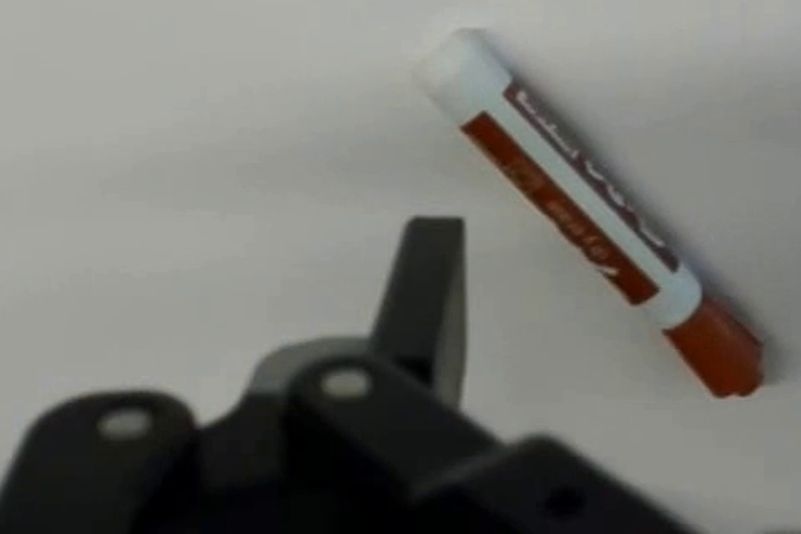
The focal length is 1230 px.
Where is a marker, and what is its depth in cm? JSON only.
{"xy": [492, 106], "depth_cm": 29.4}
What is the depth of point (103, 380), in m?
0.328
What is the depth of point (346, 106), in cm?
30.6
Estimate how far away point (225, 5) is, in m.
0.298
